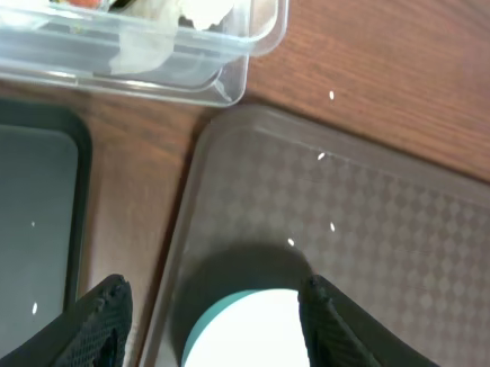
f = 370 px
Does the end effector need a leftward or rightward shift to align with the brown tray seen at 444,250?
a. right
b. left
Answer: a
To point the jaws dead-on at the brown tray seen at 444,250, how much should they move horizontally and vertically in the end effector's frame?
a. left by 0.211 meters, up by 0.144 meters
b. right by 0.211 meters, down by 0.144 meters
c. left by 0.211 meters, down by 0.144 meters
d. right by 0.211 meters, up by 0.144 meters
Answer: b
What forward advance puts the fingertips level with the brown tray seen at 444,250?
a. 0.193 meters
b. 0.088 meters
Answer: a
